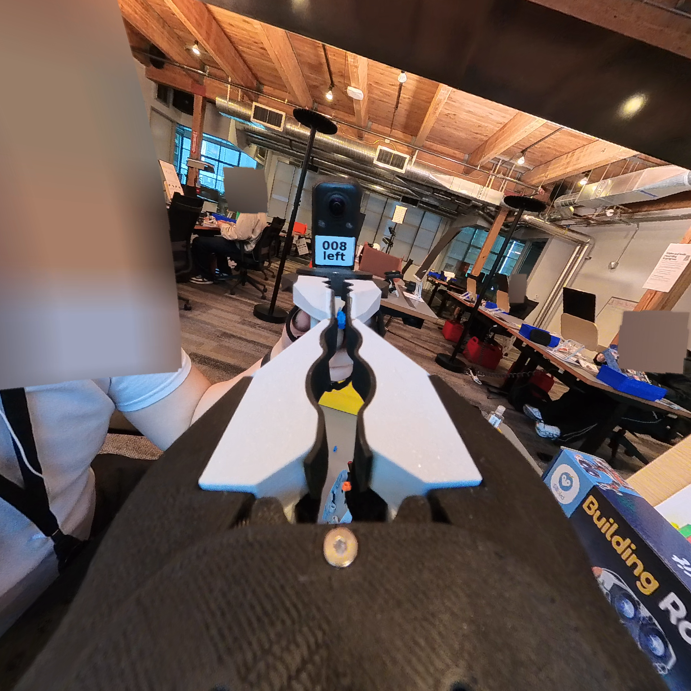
(1) Pixel x=554, y=359 or pixel x=111, y=405: which one is farther away from the camera? Reply in plain English.
Solution: That would be pixel x=554, y=359.
(2) Does pixel x=217, y=367 appear deeper in the image than pixel x=245, y=461?
Solution: yes
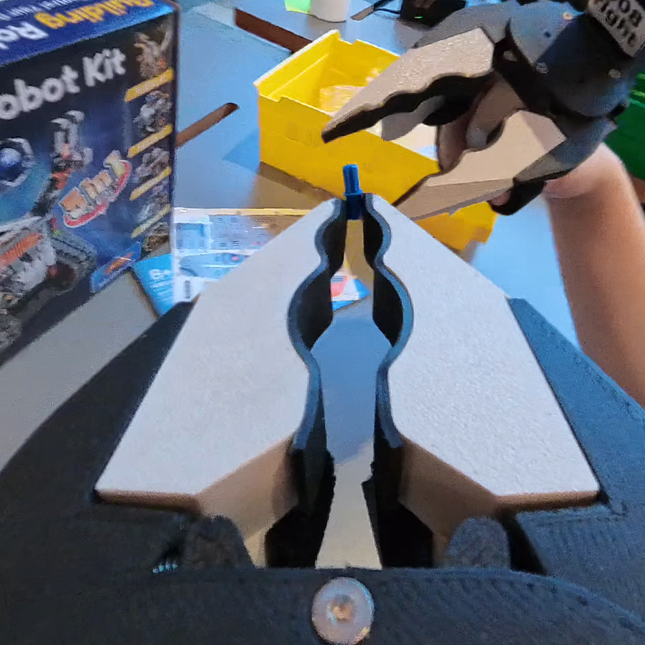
(3) Pixel x=198, y=352 or pixel x=358, y=401: which one is farther away from the camera? Reply in plain English.
Solution: That would be pixel x=358, y=401.
(4) Does pixel x=515, y=86 appear deeper in the image than pixel x=0, y=315?
Solution: no
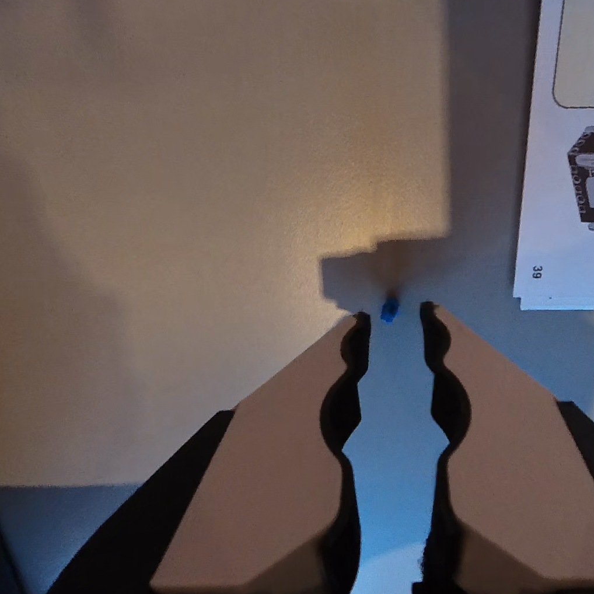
(5) Pixel x=378, y=383 or pixel x=390, y=12: which one is farther away from the camera? Reply in plain English.
Solution: That would be pixel x=378, y=383.
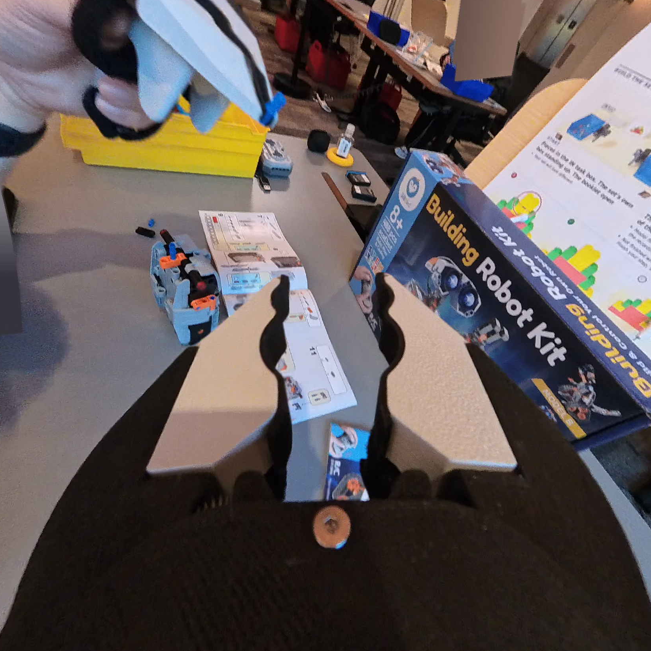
(6) Pixel x=616, y=422 or pixel x=507, y=352: which one is farther away from the camera? Reply in plain English.
Solution: That would be pixel x=507, y=352.
